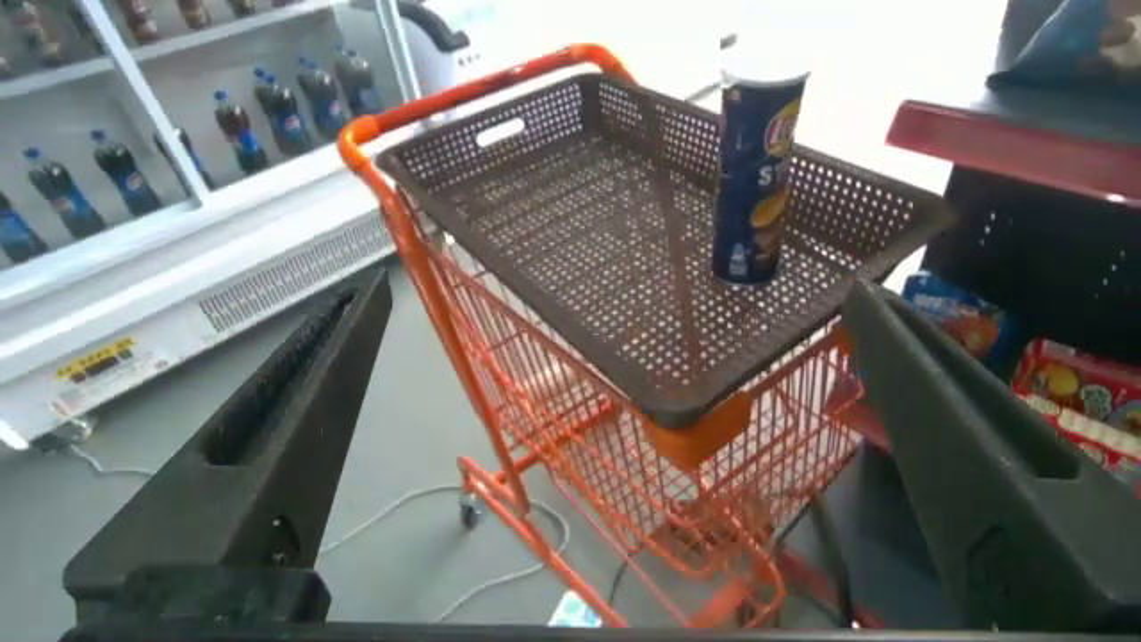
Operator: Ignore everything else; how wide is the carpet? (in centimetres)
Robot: Not in this picture.
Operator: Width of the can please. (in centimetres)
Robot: 5.5
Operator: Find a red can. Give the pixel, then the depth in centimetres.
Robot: Not in this picture.
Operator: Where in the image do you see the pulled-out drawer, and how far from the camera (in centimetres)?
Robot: Can't see any pulled-out drawer.
